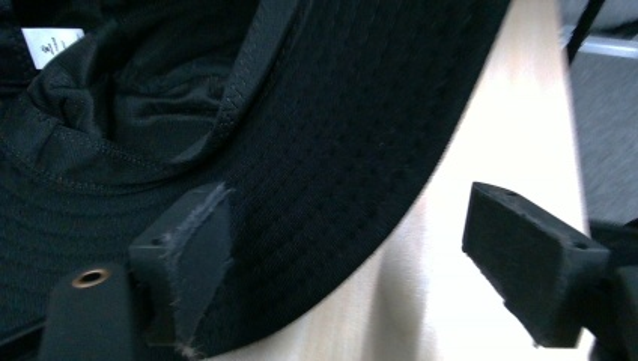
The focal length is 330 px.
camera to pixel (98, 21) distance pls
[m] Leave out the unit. 0.181
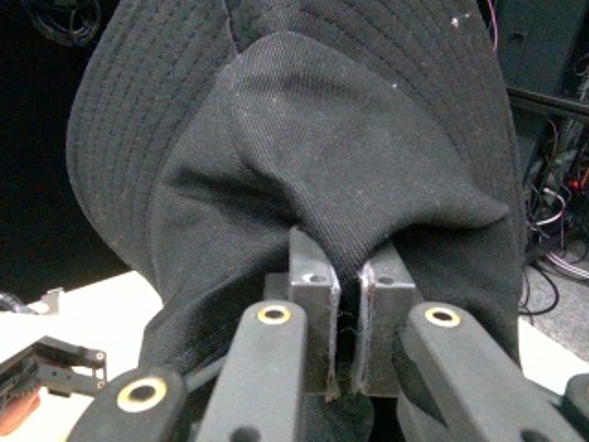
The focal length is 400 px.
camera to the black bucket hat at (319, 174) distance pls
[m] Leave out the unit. 0.086
